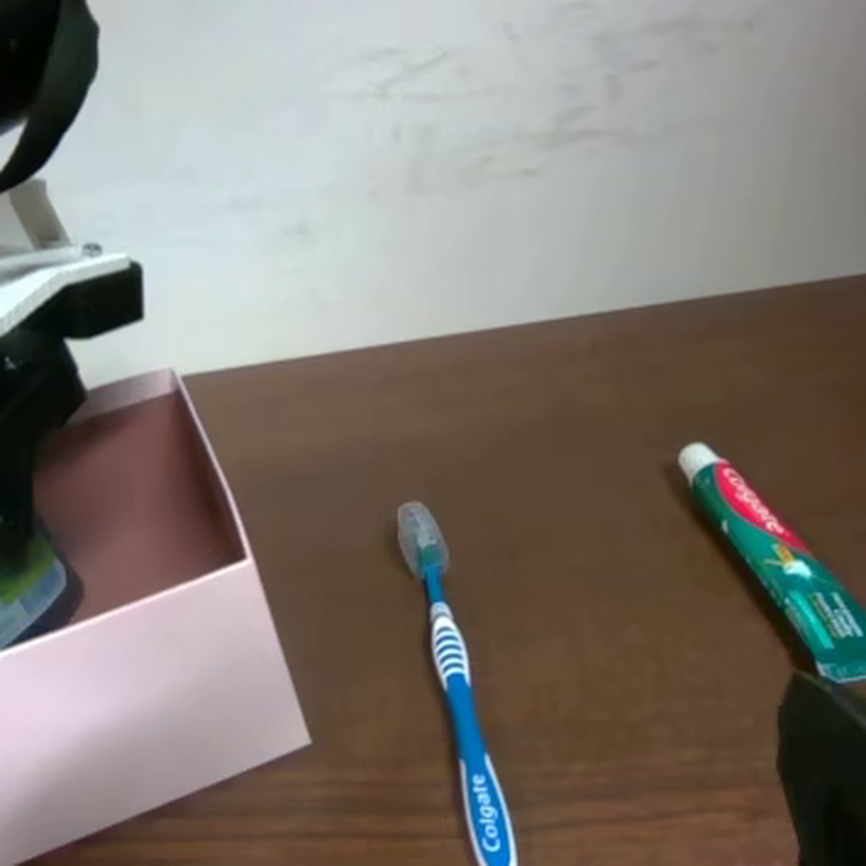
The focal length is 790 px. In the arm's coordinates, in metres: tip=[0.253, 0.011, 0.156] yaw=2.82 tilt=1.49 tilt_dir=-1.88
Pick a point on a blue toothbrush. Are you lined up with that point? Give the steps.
Blue toothbrush: at (420, 537)
Where the gripper would land, going straight down: below the image
Gap right in the image: about 0.002 m
Gap up in the image: about 0.234 m
Image right, in the arm's axes = (cos(yaw), sin(yaw)) = (cos(2.82), sin(2.82)) = (-0.949, 0.316)
Image up, in the arm's axes = (-sin(yaw), cos(yaw)) = (-0.316, -0.949)
Move = gap right * image right + gap up * image up = 0.002 * (-0.949, 0.316) + 0.234 * (-0.316, -0.949) = (-0.076, -0.221) m
Goal = tip + move = (0.253, 0.011) + (-0.076, -0.221) = (0.177, -0.210) m
Length of the move = sqrt((-0.076)^2 + (-0.221)^2) = 0.234 m
Lined up (within 0.02 m)? 0.234 >= 0.02, so no
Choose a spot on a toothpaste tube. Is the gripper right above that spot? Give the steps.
Toothpaste tube: at (855, 650)
Where the gripper would land, going straight down: below the image
Gap right in the image: about 0.153 m
Gap up in the image: about 0.144 m
Image right, in the arm's axes = (cos(yaw), sin(yaw)) = (cos(2.82), sin(2.82)) = (-0.949, 0.316)
Image up, in the arm's axes = (-sin(yaw), cos(yaw)) = (-0.316, -0.949)
Move = gap right * image right + gap up * image up = 0.153 * (-0.949, 0.316) + 0.144 * (-0.316, -0.949) = (-0.191, -0.088) m
Goal = tip + move = (0.253, 0.011) + (-0.191, -0.088) = (0.062, -0.077) m
Length of the move = sqrt((-0.191)^2 + (-0.088)^2) = 0.210 m
Lined up (within 0.02 m)? 0.210 >= 0.02, so no
